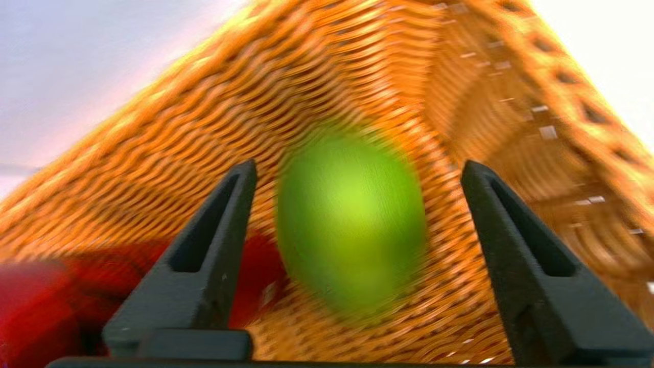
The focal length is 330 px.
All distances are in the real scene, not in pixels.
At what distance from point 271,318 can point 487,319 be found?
12.0 centimetres

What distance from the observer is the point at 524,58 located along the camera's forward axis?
9.8cm

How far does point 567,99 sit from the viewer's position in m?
0.092

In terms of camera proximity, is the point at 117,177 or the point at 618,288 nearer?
the point at 618,288

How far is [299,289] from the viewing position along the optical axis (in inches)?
7.65

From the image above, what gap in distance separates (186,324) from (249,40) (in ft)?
0.344

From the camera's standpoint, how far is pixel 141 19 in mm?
116

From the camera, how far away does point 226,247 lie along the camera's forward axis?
0.085 meters

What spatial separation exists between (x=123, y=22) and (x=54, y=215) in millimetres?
117

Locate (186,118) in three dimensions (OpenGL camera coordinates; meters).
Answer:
(-0.064, 0.030, -0.148)

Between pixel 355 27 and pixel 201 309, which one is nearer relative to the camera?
pixel 201 309

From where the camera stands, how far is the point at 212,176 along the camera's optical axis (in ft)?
0.613

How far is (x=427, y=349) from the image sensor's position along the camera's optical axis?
0.565 feet

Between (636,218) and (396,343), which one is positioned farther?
(396,343)

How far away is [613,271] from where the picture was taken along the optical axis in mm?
101

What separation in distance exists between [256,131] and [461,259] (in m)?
0.124

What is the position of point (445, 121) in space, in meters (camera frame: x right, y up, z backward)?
(0.055, 0.031, -0.159)
